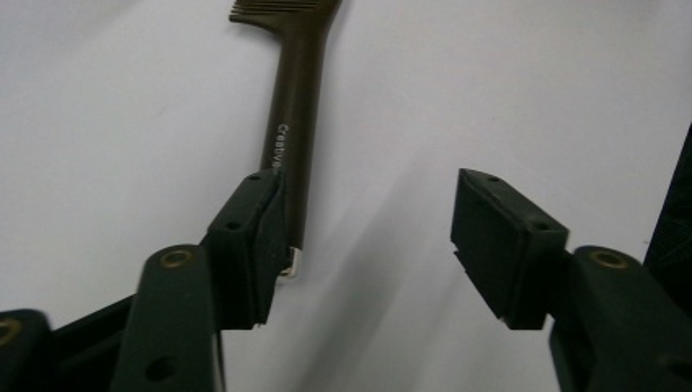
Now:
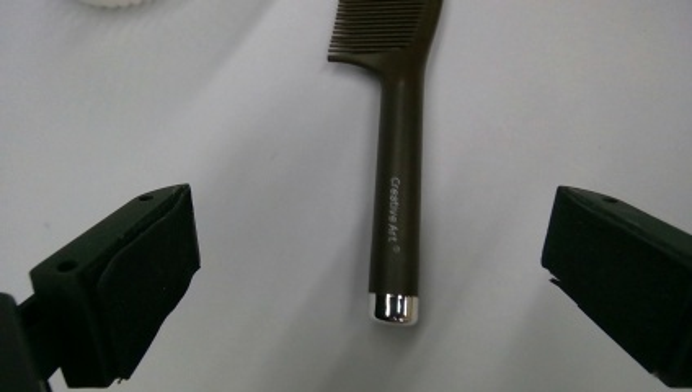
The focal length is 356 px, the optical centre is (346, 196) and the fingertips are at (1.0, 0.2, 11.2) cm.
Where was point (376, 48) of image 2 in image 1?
[279, 10]
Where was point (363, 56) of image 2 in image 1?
[265, 16]
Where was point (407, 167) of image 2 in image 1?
[298, 117]
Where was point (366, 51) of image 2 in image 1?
[269, 12]
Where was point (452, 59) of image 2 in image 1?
[357, 31]
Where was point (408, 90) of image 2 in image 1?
[306, 46]
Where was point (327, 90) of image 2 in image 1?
[227, 52]
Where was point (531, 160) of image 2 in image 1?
[430, 127]
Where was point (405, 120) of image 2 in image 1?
[300, 74]
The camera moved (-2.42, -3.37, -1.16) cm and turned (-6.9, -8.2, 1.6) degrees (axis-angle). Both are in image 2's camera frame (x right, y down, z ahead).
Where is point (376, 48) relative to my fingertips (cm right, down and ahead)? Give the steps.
Match in image 1: (279, 10)
Lens distortion: small
With the camera's turn undone = (279, 10) rotated by (6.9, 8.2, -1.6) degrees = (322, -43)
Shift in y = -43 - 48 = -91 px
Pixels from centre = -43 - 196 = -239 px
Depth = (focal length * move down - pixels from centre * move ahead) / shift = (356 * (-3.37) - (-239) * (-1.16)) / (-91) = (-1199.72 - 277.24) / (-91) = -1476.96 / (-91) = 16.2 cm
Right of the camera = (x - centre x) * depth / focal length = (376 - 346) * 16.2 / 356 = 1.4 cm
Down from the camera = (y - centre y) * depth / focal length = (48 - 196) * 16.2 / 356 = -6.7 cm
From the fingertips = (right, down, depth) - fingertips = (1.4, -6.7, 16.2) - (1.0, 0.2, 11.2) = (0.4, -6.9, 5.0) cm
Would closing now pinch that exact spot? no
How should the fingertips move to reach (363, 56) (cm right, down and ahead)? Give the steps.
Match in image 1: (265, 16)
Lens distortion: small
With the camera's turn undone = (265, 16) rotated by (6.9, 8.2, -1.6) degrees = (308, -35)
Shift in y = -35 - 56 = -91 px
Pixels from centre = -35 - 196 = -231 px
Depth = (focal length * move down - pixels from centre * move ahead) / shift = (356 * (-3.37) - (-231) * (-1.16)) / (-91) = (-1199.72 - 267.96) / (-91) = -1467.68 / (-91) = 16.1 cm
Right of the camera = (x - centre x) * depth / focal length = (363 - 346) * 16.1 / 356 = 0.8 cm
Down from the camera = (y - centre y) * depth / focal length = (56 - 196) * 16.1 / 356 = -6.3 cm
From the fingertips = (right, down, depth) - fingertips = (0.8, -6.3, 16.1) - (1.0, 0.2, 11.2) = (-0.2, -6.5, 4.9) cm
Would closing now pinch that exact spot? no
